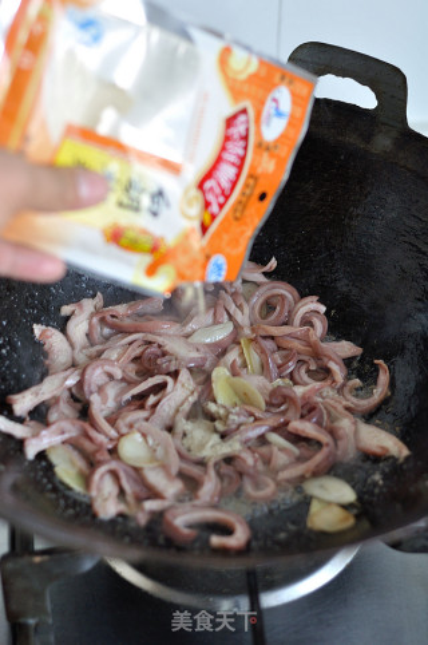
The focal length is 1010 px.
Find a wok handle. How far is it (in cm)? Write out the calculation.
Pixel: (360, 72)
Endpoints: (301, 44), (405, 103)
Apparent span = √((405 − 301)² + (103 − 44)²) = 120 px
Physical span ≈ 7.0 cm
Depth = focal length × physical span / apparent span = 1010 × 7.0 / 120 = 58.9 cm
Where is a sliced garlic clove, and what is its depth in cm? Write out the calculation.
Pixel: (331, 489)
Endpoints: (302, 483), (356, 497)
Apparent span = √((356 − 302)² + (497 − 483)²) = 56 px
Physical span ≈ 2.9 cm
Depth = focal length × physical span / apparent span = 1010 × 2.9 / 56 = 52.3 cm
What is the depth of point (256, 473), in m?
0.535
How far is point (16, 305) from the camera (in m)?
0.593
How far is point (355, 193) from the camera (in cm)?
62.3
